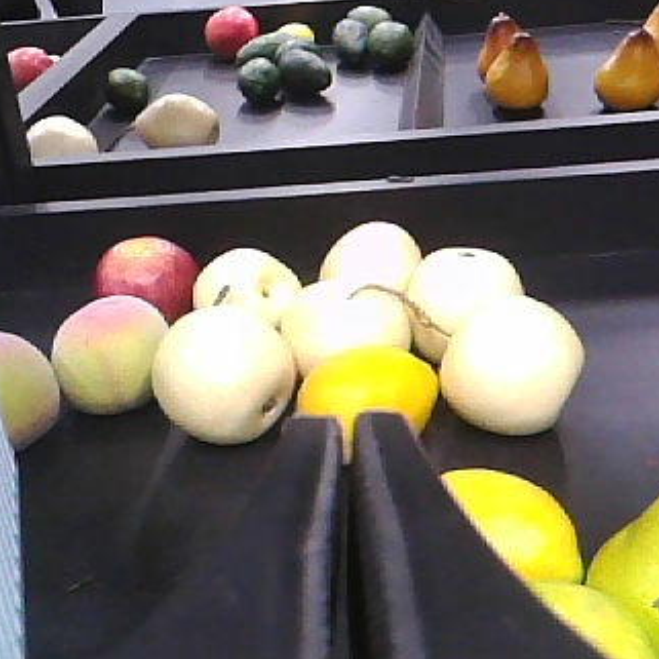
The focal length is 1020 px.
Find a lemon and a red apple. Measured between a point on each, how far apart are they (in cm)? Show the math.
Lemon: at (528, 528), depth ≈ 44.9 cm
Red apple: at (230, 25), depth ≈ 150.3 cm
Offset in the image plane ≈ 50.3 cm
Depth offset = 150.3 - 44.9 = 105.4 cm
Total distance = √(offset in the image plane² + depth offset²) = √(50.3² + 105.4²) = 116.8 cm
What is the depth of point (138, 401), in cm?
66.4
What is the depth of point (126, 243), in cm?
75.9
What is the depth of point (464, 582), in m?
0.08
